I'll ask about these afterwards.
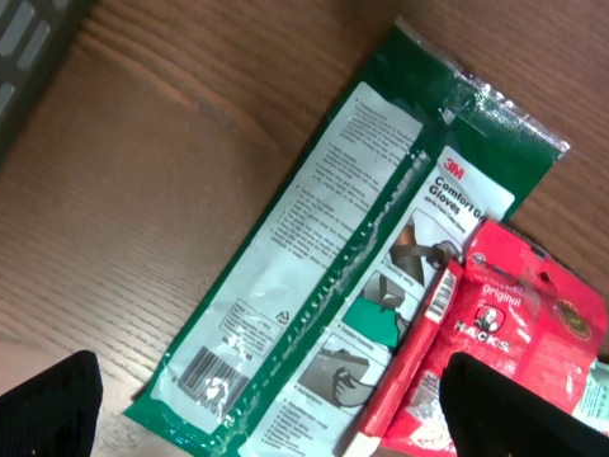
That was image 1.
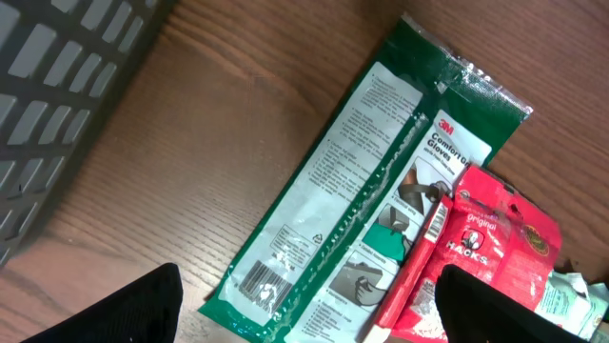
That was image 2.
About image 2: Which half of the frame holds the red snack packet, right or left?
right

